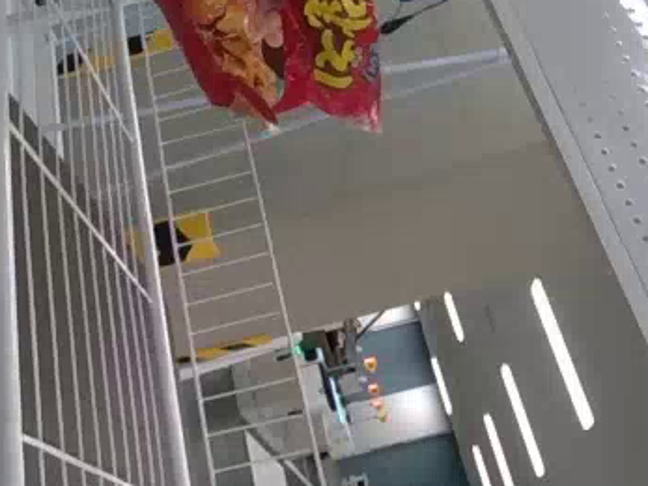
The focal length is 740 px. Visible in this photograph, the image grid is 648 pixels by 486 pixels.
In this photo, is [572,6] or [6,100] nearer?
[6,100]

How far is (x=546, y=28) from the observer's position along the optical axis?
0.659m

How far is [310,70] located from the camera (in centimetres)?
54.5

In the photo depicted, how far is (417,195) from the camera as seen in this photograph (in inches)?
72.70

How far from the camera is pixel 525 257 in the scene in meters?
2.329

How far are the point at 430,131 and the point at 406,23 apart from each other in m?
0.359

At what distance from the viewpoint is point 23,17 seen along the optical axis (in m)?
0.732

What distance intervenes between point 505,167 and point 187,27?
4.804 ft

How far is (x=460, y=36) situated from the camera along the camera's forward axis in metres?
1.954

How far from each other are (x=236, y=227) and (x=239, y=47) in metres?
1.355

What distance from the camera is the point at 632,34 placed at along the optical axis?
0.649 meters

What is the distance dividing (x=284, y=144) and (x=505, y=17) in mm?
1235

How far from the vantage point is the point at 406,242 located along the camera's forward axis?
6.728 feet

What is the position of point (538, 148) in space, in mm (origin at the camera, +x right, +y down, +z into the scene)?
(509, -224, 1795)

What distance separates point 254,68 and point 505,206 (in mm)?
1610

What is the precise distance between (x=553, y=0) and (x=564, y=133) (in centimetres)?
14.2

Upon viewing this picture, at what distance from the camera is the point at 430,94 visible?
1879 millimetres

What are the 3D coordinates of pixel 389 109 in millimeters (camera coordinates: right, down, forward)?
(162, -336, 1880)

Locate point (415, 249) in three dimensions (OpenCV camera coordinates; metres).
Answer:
(0.256, 0.020, 2.111)
